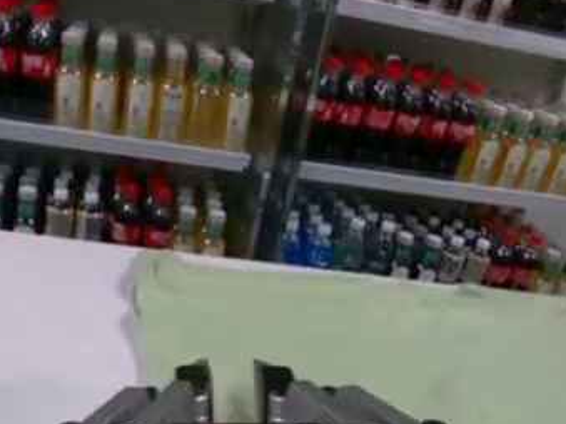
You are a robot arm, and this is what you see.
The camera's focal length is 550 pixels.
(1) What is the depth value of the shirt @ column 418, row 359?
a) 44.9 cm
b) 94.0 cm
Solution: a)
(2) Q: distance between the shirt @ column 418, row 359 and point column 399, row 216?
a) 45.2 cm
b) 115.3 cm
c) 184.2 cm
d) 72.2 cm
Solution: b)
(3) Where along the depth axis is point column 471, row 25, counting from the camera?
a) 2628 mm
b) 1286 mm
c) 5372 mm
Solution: b)
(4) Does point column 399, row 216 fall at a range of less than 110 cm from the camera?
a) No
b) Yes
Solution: a)
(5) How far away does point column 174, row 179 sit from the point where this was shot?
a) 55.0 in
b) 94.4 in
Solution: a)
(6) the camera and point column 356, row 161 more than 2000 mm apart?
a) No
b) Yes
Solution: a)
